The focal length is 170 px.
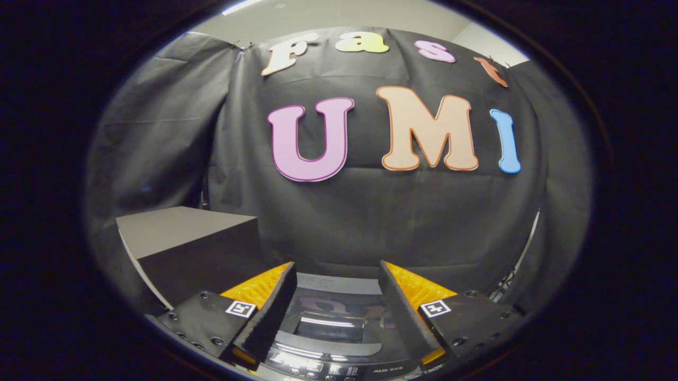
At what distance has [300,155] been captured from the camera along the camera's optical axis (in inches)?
16.16

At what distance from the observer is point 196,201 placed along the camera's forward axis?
0.448 metres

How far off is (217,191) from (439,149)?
0.660 metres

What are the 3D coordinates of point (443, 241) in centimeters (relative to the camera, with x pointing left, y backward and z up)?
(-25.9, -38.4, -13.1)

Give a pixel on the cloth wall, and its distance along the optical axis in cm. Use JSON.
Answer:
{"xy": [371, 211], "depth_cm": 39.8}

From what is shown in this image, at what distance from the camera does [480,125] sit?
0.329 meters

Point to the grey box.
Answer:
(185, 238)

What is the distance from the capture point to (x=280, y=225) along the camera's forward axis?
0.431m

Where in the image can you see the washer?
(331, 365)

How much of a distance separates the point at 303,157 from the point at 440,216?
381 millimetres

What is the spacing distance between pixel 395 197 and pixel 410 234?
0.111 m

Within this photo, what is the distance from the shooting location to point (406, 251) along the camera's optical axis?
39.6cm

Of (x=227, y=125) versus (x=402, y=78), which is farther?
(x=227, y=125)

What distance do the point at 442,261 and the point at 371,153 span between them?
1.230ft

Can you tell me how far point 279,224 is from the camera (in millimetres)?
432

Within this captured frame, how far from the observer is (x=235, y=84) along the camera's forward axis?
433 millimetres

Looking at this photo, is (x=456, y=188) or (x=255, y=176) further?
(x=255, y=176)

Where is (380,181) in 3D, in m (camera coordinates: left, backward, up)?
(-0.083, -0.388, 0.043)

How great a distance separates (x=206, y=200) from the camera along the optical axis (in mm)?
462
